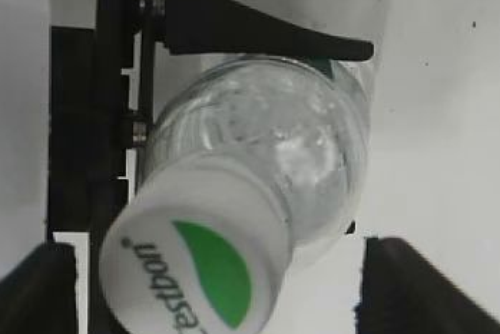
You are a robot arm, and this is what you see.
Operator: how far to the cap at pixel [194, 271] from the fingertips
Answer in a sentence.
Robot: The gap from the gripper tips to the cap at pixel [194, 271] is around 7 millimetres.
